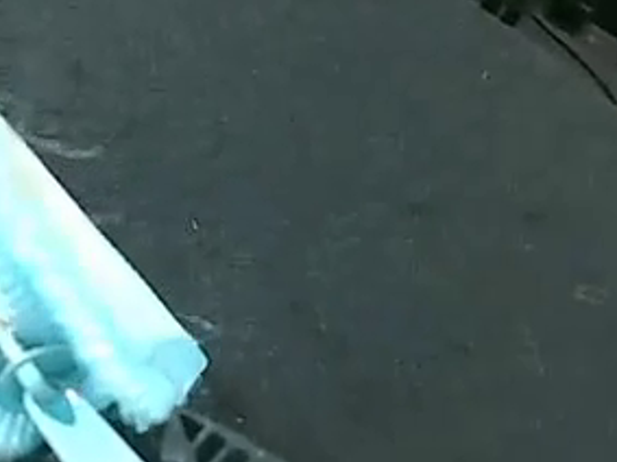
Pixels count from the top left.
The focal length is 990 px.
(1) what is distance of the point at (131, 120) to the camera
Give it in centimetres.
Solution: 34.5 cm.
(2) How far back from the lens is the point at (541, 443)? Give it in centimetres.
Solution: 33.5 cm.
(3) What distance is the point at (267, 312) from the camera at? Give it in centimetres.
Solution: 32.4 cm.
(4) Estimate the distance between the camera and the point at (386, 225). Give it in centimetres.
Solution: 36.0 cm.
(5) What is the depth value of the point at (140, 166)? Give it in centimetres.
Solution: 33.6 cm.
